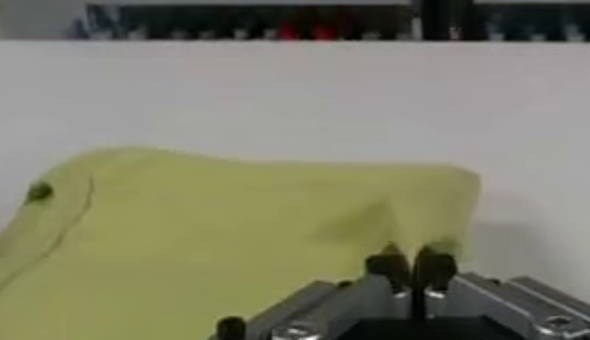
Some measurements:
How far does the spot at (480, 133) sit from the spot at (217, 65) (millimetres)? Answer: 276 millimetres.
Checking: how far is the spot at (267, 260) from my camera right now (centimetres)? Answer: 33.8 centimetres.
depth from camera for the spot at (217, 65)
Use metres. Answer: 0.595 metres.
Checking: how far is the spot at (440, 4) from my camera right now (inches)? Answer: 37.9 inches.
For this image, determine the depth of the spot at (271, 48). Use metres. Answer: 0.614 metres.
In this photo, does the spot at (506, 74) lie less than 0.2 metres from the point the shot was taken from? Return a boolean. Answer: False
